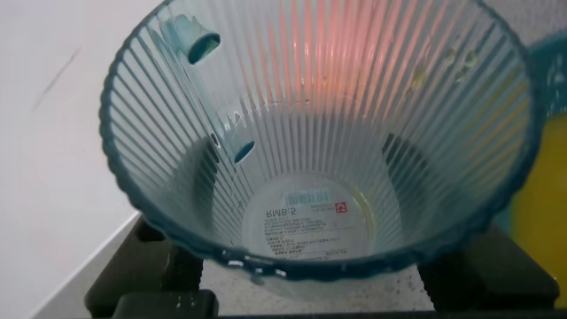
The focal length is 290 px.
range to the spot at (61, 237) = 0.51 m
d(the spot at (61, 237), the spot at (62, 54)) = 0.37 m
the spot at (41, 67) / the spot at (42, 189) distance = 0.21 m
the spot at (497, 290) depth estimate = 0.06 m
